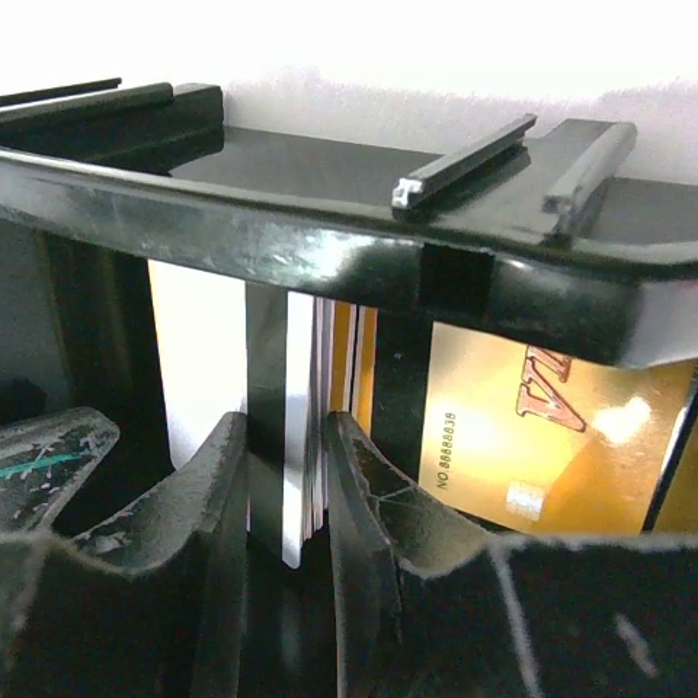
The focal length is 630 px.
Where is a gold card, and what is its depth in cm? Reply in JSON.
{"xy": [548, 425], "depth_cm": 14.4}
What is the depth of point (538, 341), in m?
0.066
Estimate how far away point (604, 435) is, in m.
0.138
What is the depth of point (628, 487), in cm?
13.7
